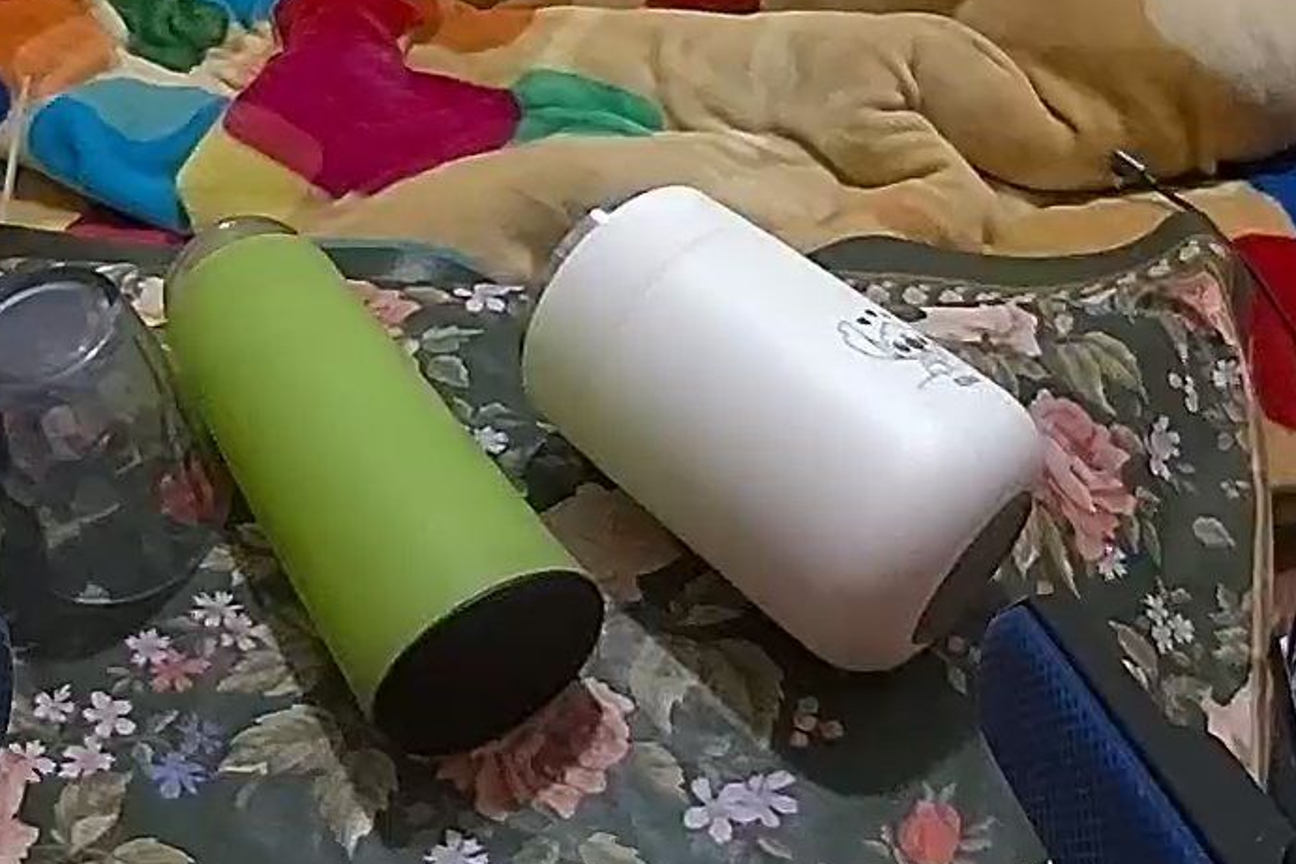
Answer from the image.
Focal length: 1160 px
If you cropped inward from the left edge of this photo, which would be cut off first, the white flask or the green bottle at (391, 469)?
the green bottle
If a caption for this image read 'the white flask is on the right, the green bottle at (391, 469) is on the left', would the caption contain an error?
no
